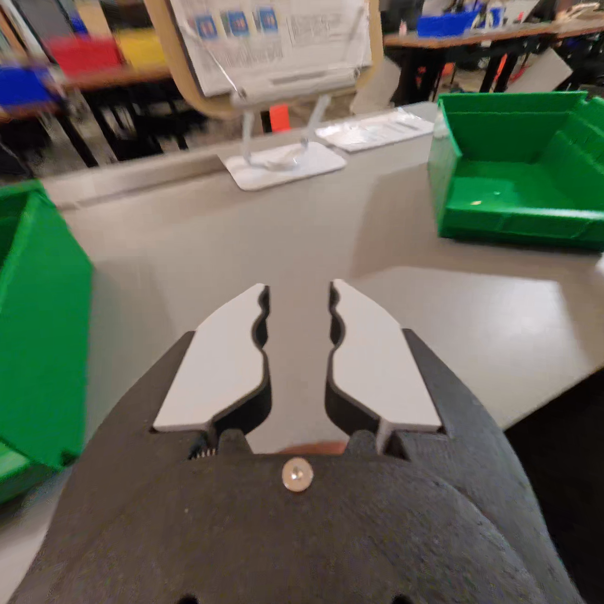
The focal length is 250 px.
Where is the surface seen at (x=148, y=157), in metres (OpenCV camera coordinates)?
(-1.193, -1.122, 1.968)

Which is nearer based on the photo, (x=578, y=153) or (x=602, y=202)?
(x=602, y=202)

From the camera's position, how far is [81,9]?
2.654 m

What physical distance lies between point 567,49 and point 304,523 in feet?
13.317

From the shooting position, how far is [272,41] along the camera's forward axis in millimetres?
350

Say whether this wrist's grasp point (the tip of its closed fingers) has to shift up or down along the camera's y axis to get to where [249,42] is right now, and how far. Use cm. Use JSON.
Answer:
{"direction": "up", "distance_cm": 33.8}

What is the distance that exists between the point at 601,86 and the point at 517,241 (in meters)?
5.172

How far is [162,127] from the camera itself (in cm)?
175.7

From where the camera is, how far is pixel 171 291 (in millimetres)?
305

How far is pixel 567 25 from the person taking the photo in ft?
7.038

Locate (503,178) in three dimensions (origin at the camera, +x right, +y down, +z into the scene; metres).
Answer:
(0.341, -0.208, 0.428)

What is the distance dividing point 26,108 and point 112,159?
721mm

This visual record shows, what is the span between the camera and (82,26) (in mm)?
2529

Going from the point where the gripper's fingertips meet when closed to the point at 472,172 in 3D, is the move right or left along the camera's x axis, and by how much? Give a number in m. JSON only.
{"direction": "right", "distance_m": 0.303}

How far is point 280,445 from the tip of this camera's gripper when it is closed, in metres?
0.125

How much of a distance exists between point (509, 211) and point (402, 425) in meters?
0.324

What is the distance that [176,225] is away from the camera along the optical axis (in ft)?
1.331

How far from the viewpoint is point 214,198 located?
1.498ft

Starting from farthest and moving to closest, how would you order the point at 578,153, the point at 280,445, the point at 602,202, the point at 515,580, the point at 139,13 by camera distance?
the point at 139,13
the point at 578,153
the point at 602,202
the point at 280,445
the point at 515,580

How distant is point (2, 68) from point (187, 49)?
160.8cm

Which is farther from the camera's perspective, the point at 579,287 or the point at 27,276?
the point at 579,287

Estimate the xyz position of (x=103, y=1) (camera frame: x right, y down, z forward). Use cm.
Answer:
(-125.9, -190.7, 160.6)

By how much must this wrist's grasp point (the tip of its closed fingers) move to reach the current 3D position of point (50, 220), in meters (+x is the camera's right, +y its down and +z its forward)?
(-0.265, -0.077, 0.124)

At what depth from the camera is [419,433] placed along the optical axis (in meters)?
0.061

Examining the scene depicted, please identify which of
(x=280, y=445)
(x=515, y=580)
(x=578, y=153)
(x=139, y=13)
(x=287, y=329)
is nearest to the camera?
(x=515, y=580)

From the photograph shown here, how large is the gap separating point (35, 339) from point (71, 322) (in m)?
0.066

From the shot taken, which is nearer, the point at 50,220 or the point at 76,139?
the point at 50,220
